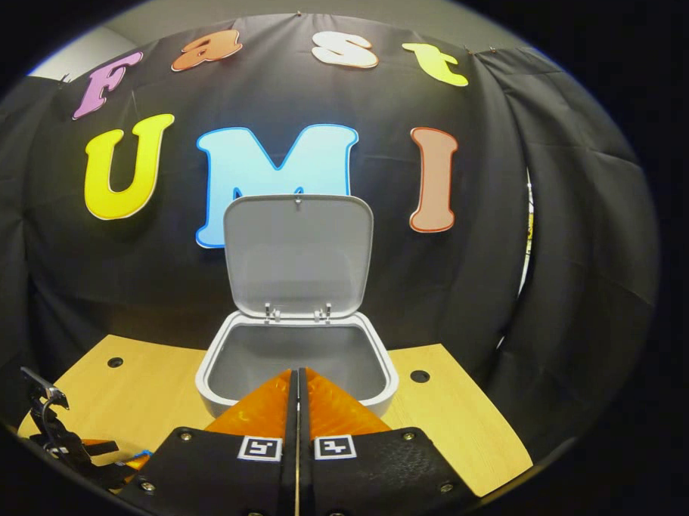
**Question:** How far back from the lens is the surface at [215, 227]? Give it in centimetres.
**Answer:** It's roughly 40.5 cm from the lens.

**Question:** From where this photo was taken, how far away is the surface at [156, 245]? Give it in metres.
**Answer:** Roughly 0.397 m.

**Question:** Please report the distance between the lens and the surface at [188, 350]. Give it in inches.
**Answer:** The camera is 19.2 in from the surface at [188, 350].

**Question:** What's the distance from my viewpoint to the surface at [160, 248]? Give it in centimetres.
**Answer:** That's 40.0 cm.

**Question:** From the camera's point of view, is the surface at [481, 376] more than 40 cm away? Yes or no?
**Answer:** yes

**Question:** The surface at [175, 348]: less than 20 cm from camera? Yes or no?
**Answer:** no

